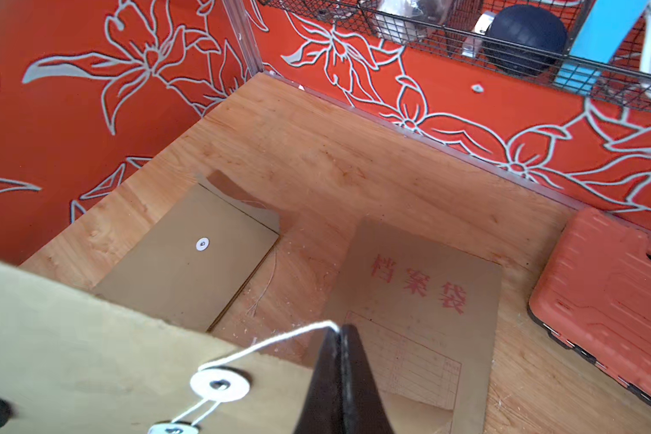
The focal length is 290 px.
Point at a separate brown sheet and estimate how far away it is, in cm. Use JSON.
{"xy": [417, 293], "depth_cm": 45.8}
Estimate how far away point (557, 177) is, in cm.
53.5
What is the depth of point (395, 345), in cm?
42.0
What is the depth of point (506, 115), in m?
0.522
